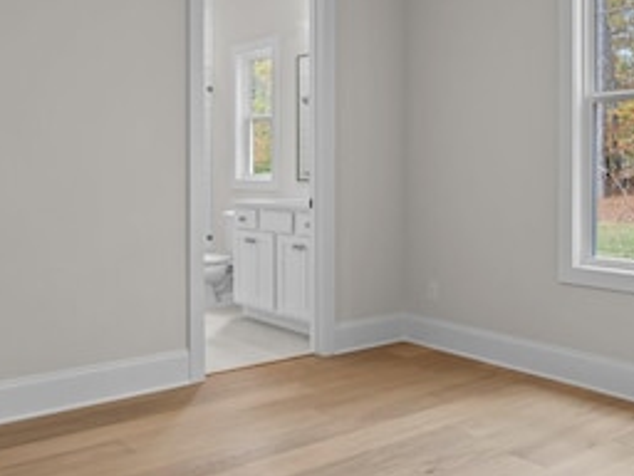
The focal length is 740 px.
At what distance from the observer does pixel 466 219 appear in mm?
4389

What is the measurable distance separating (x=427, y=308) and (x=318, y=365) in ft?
2.83

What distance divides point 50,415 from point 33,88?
1.47 metres

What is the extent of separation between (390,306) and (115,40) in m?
2.40

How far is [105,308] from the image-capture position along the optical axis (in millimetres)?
3591

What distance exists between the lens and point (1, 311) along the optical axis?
3294mm

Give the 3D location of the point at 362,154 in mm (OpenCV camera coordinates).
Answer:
(291, -531, 4569)

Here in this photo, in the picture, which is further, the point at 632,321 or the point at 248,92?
the point at 248,92

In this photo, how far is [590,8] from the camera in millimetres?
3702

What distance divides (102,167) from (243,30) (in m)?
3.36

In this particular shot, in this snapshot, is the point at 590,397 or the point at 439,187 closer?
the point at 590,397

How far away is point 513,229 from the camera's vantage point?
4.11 meters

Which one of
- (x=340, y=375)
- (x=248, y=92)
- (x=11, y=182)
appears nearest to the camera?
(x=11, y=182)

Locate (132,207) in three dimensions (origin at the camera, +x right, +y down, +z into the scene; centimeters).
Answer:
(-90, -16, 363)

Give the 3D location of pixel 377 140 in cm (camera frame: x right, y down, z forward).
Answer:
(39, -63, 464)

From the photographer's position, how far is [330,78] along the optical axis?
171 inches

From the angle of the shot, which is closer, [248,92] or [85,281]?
[85,281]

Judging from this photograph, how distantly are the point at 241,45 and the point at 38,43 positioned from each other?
3.42 metres

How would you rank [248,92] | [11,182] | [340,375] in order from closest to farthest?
[11,182] < [340,375] < [248,92]

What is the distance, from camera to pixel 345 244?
14.9ft

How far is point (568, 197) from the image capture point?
3.79 metres

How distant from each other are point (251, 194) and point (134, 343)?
10.2 feet

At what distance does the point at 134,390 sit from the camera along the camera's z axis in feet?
12.2
